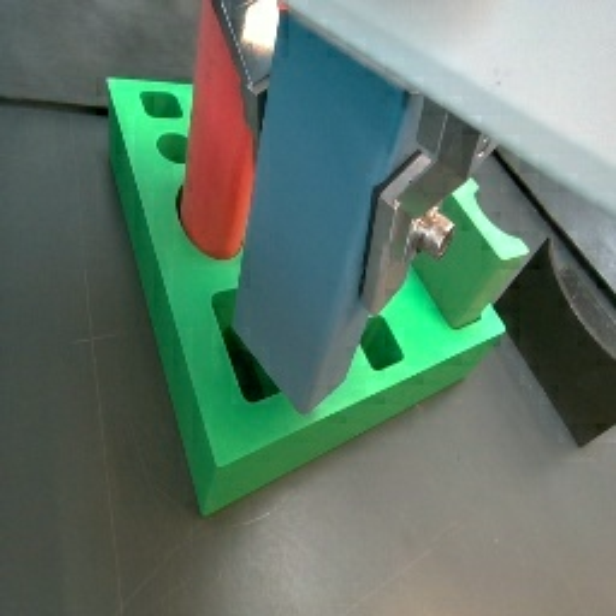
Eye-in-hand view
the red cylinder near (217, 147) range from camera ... 18 cm
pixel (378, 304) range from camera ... 13 cm
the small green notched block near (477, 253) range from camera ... 24 cm
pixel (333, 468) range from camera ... 23 cm
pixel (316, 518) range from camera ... 21 cm
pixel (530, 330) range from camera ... 35 cm
